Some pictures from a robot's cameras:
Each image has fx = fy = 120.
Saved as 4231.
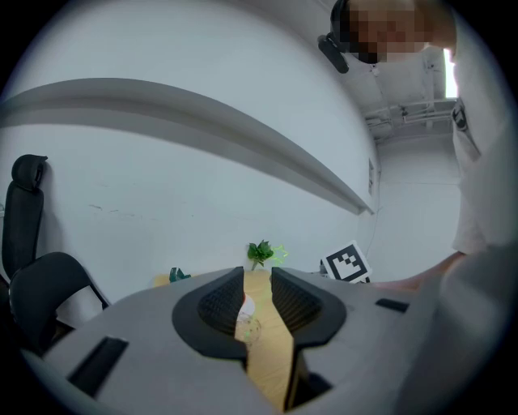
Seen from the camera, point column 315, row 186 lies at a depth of 98 cm.
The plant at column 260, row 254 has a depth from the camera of 70 cm.
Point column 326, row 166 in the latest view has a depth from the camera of 77 cm.
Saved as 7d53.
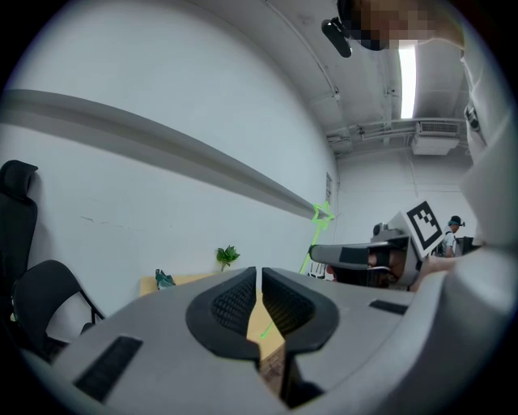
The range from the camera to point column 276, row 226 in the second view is 128 cm.
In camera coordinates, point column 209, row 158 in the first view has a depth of 55 cm.
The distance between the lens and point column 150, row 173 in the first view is 42 cm.
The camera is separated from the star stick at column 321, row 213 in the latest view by 204 cm.
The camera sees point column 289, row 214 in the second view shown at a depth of 146 cm.
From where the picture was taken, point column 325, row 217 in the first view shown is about 110 cm away.
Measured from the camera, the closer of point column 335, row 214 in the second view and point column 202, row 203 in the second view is point column 202, row 203 in the second view.
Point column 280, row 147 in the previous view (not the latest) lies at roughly 67 cm from the camera.
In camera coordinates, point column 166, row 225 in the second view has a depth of 59 cm.
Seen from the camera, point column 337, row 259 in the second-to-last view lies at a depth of 18 cm.
